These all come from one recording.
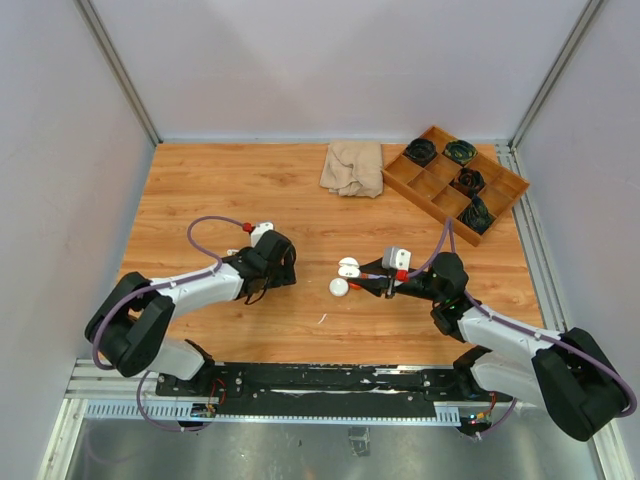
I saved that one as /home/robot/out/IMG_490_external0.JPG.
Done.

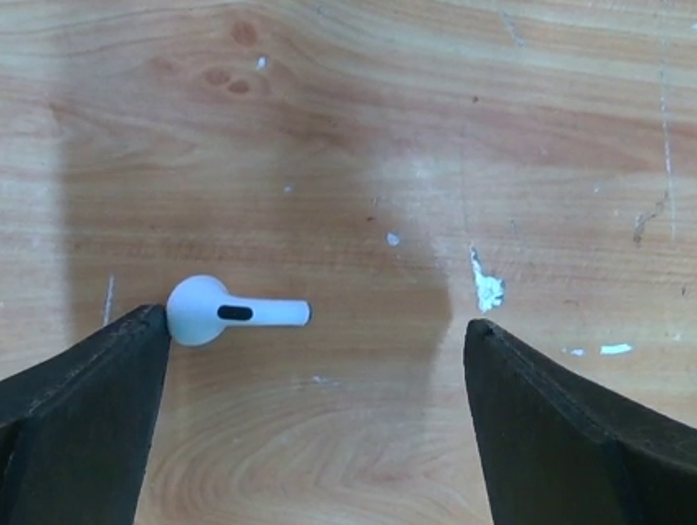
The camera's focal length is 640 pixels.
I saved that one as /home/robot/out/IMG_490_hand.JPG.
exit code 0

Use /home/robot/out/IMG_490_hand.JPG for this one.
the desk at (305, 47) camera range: 140 mm
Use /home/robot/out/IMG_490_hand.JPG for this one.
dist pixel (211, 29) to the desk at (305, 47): 21 mm
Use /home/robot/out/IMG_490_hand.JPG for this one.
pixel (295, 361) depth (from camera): 159 mm
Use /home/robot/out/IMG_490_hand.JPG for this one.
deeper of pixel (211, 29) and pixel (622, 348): pixel (622, 348)
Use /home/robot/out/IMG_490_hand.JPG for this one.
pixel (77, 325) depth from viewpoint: 147 mm
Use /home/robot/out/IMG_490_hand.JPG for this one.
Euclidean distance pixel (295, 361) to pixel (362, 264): 29 mm
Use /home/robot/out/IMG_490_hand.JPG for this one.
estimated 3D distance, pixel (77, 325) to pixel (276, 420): 54 mm
